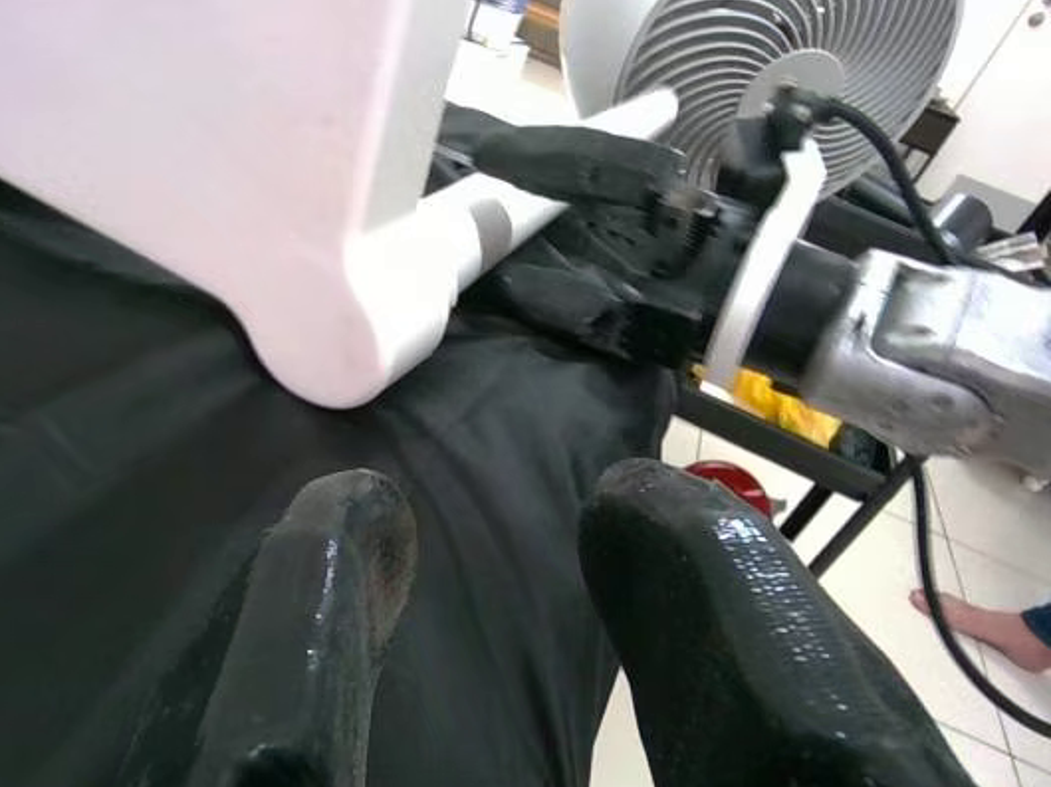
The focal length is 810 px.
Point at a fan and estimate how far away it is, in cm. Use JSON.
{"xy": [867, 44], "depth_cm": 54.8}
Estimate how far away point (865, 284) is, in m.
0.273
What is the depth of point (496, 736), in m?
0.178
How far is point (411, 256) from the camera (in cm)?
25.0
